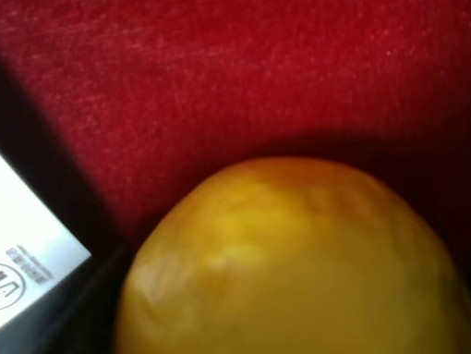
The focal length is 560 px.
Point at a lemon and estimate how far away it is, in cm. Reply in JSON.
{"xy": [295, 262], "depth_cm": 8.2}
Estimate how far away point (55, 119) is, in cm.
11.4
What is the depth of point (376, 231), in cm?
8.8
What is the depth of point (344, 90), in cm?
11.4
